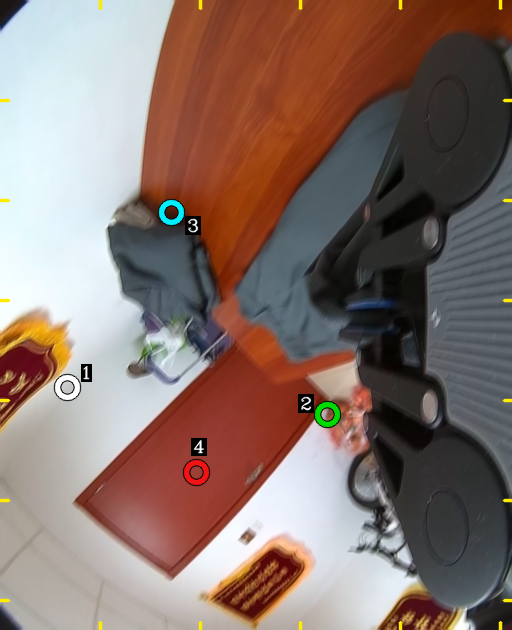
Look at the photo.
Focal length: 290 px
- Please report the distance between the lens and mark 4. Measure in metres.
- 1.92 m
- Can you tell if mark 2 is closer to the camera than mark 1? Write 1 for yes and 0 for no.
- 0
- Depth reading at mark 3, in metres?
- 0.68 m
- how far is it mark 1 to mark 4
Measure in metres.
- 1.13 m
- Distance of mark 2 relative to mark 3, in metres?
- 2.18 m
